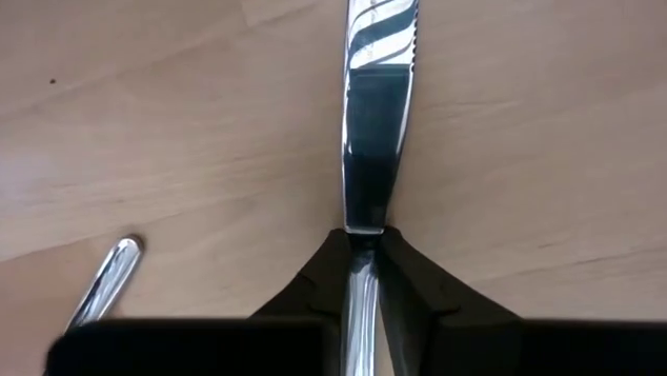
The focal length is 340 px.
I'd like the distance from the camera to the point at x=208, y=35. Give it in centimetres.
That's 8.6 cm.
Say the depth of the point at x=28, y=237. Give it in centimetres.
Looks like 10.5 cm.
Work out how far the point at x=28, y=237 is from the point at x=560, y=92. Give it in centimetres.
Estimated: 15.6 cm.
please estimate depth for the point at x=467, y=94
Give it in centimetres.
It's 8.5 cm away.
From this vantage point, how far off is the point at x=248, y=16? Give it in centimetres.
Depth: 8.4 cm.
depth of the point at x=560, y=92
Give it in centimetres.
Roughly 8.3 cm.
